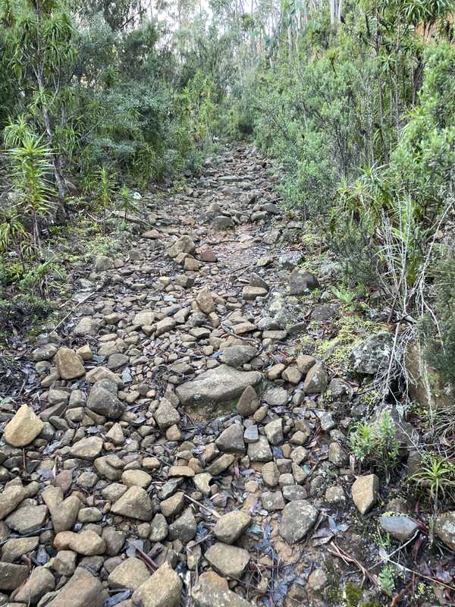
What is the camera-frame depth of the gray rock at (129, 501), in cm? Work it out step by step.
Edge pixels: (110, 508), (153, 508)
Physical span across the view ≈ 20.4 cm
Span in the image = 153 - 110 = 43 px
Focal length ≈ 420 px
Distance = focal length * physical span / span in the image = 420 * 20.4 / 43 = 199.3 cm
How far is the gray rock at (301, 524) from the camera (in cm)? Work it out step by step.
Edge pixels: (310, 502), (283, 538)
Physical span across the view ≈ 21.0 cm
Span in the image = sqrt((310 - 283)^2 + (538 - 502)^2) = 45 px
Distance = focal length * physical span / span in the image = 420 * 21.0 / 45 = 196.0 cm
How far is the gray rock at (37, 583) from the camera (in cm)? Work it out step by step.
Edge pixels: (48, 568), (21, 603)
Physical span across the view ≈ 17.5 cm
Span in the image = sqrt((48 - 21)^2 + (603 - 568)^2) = 44 px
Distance = focal length * physical span / span in the image = 420 * 17.5 / 44 = 167.0 cm
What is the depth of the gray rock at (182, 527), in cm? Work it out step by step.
Edge pixels: (187, 508), (187, 543)
Physical span across the view ≈ 16.2 cm
Span in the image = 543 - 508 = 35 px
Distance = focal length * physical span / span in the image = 420 * 16.2 / 35 = 194.4 cm
